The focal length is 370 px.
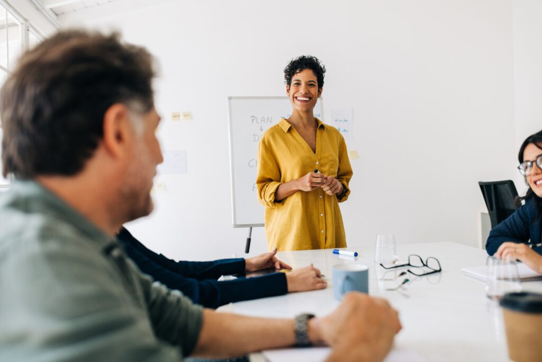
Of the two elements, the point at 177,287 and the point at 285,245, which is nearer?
the point at 177,287

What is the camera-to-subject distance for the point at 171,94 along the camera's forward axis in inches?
147

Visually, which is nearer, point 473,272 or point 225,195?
point 473,272

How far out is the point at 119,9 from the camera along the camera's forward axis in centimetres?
372

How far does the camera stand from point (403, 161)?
12.5 feet

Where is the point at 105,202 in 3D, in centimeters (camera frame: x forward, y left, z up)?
(54, 24, -3)

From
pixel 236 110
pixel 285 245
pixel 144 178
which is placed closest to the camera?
pixel 144 178

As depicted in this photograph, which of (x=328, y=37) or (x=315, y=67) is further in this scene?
(x=328, y=37)

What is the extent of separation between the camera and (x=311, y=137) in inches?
85.4

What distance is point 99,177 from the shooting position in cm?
53

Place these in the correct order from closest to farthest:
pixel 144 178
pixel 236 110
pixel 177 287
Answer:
1. pixel 144 178
2. pixel 177 287
3. pixel 236 110

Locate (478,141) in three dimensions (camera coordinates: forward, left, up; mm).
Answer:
(3910, -2162, 414)

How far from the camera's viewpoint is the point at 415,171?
383 centimetres

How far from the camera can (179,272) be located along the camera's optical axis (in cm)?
141

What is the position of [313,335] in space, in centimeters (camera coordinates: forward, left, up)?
(78, -9, -32)

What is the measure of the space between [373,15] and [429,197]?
1940mm

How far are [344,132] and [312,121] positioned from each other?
1593 mm

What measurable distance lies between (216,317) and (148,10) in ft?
12.2

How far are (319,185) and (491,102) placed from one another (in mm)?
3012

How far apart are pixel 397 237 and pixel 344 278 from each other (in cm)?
302

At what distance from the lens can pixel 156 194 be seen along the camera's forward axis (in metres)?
3.72

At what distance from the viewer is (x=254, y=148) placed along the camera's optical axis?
133 inches

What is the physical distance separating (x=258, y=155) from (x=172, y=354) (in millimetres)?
1654
